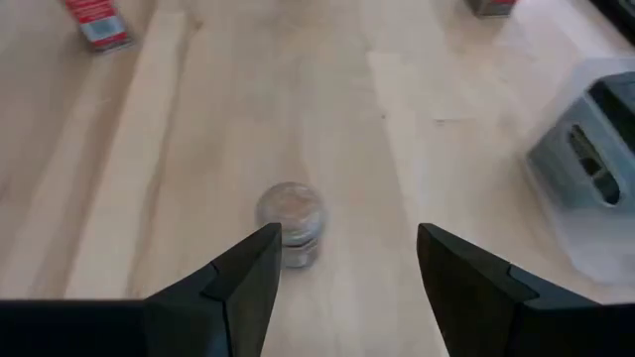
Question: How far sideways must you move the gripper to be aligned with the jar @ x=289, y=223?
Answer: left by 1.1 inches

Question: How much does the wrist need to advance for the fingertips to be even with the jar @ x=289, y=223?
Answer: 2.8 inches

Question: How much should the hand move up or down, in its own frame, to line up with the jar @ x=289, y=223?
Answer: down by 1.3 inches

